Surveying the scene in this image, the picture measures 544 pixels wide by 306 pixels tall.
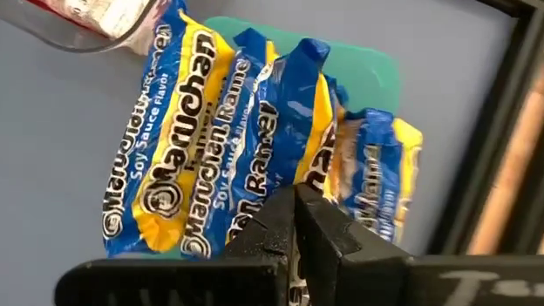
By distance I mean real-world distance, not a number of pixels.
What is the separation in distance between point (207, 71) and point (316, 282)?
3.95 inches

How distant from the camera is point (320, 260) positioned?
0.072 meters

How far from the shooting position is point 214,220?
12.1 centimetres

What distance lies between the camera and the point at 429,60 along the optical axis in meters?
0.239

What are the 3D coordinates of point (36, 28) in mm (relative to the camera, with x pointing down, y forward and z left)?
(-98, 220, 185)

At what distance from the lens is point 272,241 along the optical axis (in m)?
0.065

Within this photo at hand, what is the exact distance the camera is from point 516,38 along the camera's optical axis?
0.236 metres

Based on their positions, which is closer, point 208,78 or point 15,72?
point 208,78

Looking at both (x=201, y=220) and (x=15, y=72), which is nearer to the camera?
(x=201, y=220)

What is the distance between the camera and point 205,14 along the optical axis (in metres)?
0.226

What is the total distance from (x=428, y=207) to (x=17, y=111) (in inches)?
13.51

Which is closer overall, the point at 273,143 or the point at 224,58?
the point at 273,143

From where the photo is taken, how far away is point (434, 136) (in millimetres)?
241

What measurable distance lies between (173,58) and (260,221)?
9.2 cm

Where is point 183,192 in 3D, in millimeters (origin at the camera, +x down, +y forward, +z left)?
(19, 137, 43)

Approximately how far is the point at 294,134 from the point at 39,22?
0.239 meters

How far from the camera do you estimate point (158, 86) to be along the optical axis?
0.428 feet
